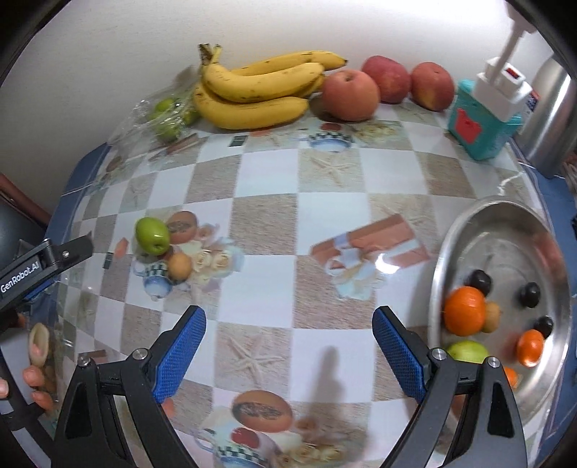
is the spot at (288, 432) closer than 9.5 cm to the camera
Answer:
No.
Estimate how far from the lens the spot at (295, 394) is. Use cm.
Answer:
14.7 cm.
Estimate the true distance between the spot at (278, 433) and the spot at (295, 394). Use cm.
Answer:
4.2 cm.
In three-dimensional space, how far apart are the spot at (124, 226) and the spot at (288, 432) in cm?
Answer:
30.9 cm.
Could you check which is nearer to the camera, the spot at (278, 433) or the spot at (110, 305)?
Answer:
The spot at (278, 433).
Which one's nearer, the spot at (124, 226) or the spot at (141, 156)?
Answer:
The spot at (124, 226).
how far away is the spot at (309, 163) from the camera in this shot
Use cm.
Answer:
21.9 cm.
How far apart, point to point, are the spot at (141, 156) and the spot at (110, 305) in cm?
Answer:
25.7 cm.
